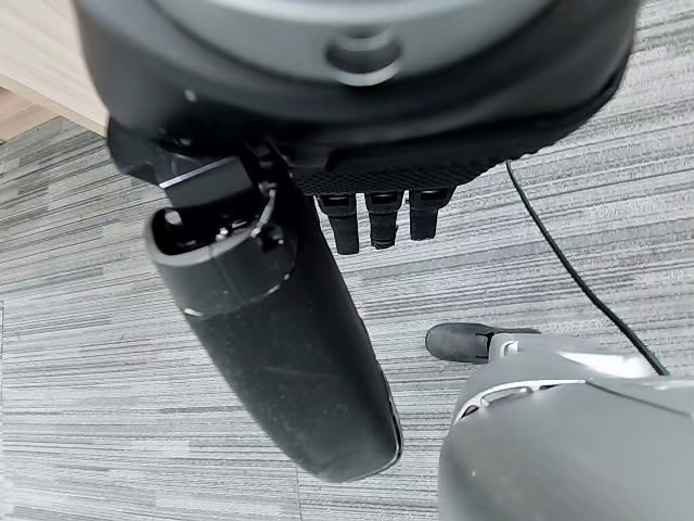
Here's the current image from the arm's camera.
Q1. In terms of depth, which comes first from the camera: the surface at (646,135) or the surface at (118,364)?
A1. surface at (646,135)

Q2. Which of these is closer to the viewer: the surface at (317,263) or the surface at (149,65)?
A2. surface at (149,65)

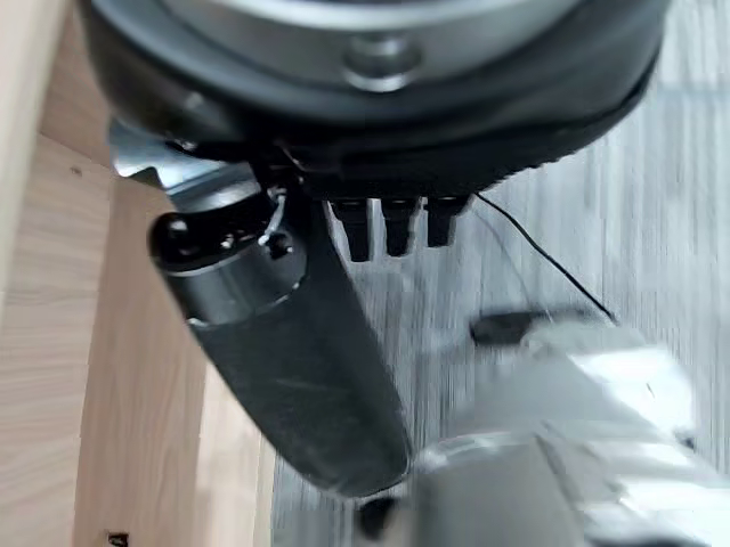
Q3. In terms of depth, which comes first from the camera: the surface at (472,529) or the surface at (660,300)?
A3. surface at (472,529)

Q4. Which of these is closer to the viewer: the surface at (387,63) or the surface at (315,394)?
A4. surface at (387,63)

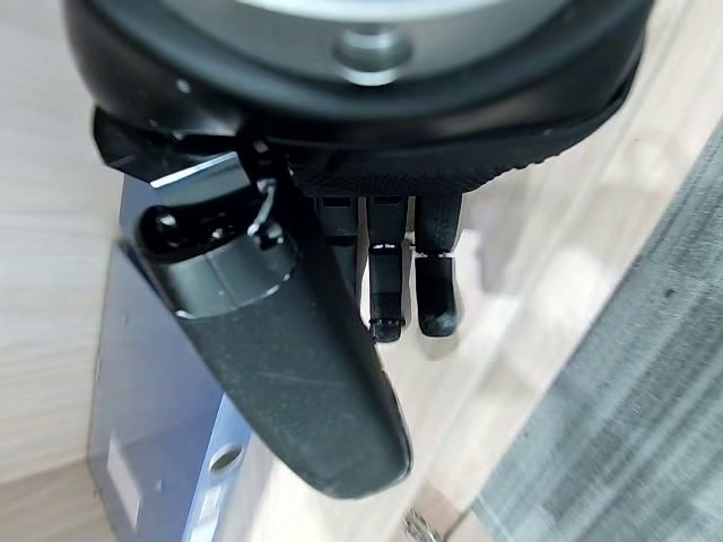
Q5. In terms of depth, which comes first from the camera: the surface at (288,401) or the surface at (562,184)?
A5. surface at (288,401)

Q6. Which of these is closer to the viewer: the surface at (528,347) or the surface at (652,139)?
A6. surface at (652,139)

